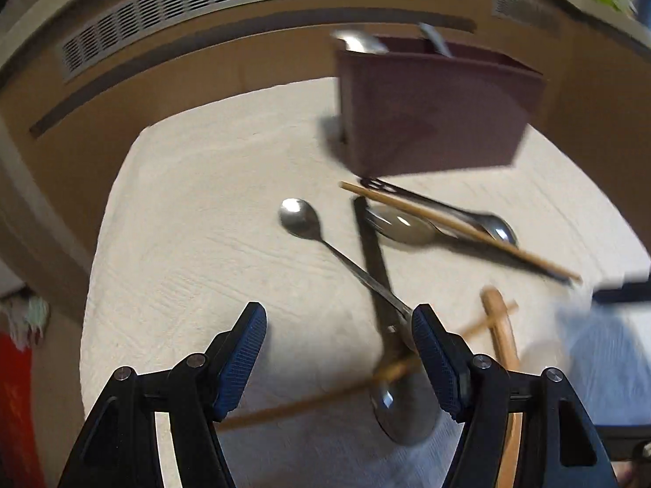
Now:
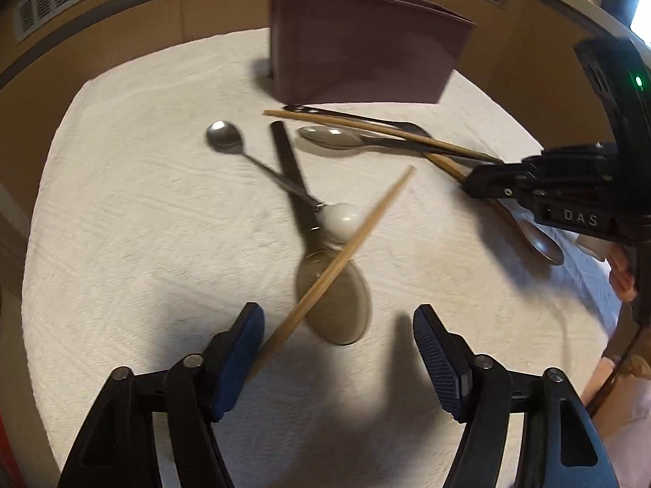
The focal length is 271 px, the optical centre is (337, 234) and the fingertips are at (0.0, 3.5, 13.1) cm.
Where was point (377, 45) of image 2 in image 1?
[453, 109]
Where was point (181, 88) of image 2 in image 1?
[245, 151]
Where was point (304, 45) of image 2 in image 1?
[378, 112]
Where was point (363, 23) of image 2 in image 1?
[439, 87]
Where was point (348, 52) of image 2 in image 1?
[422, 118]
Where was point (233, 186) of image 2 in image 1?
[311, 279]
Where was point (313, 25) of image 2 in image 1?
[387, 91]
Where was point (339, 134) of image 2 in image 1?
[420, 225]
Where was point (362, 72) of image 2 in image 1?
[438, 140]
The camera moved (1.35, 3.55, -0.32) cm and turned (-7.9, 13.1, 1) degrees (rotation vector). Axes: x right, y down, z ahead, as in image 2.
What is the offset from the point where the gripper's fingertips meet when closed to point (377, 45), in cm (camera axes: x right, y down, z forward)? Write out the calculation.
Same point in image 1: (453, 109)
Lens distortion: too large to triangulate
Depth by eye ~ 18.5 cm
Right of the camera ~ 3.3 cm
Down from the camera ~ -16.0 cm
Offset = (right, down, depth) - fingertips = (3.3, -16.0, 18.5) - (0.0, 3.5, 13.1) = (3.3, -19.5, 5.4) cm
Would the fingertips close on that exact spot? no
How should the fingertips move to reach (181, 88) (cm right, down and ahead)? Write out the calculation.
Same point in image 1: (245, 151)
Lens distortion: too large to triangulate
Depth by eye ~ 21.2 cm
Right of the camera ~ -15.9 cm
Down from the camera ~ -14.8 cm
Offset = (right, down, depth) - fingertips = (-15.9, -14.8, 21.2) - (0.0, 3.5, 13.1) = (-15.9, -18.3, 8.1) cm
Would the fingertips close on that exact spot? no
